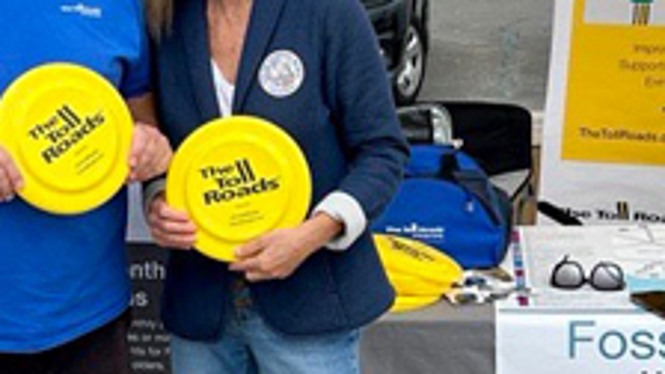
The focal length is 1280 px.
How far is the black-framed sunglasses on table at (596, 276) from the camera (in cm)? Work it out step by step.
Edge pixels: (550, 274), (624, 278)
Physical size ~ 17.8 cm
Apparent size = sqrt((624 - 550)**2 + (278 - 274)**2) = 74 px
Depth = focal length * physical size / apparent size = 1280 * 17.8 / 74 = 307.9 cm
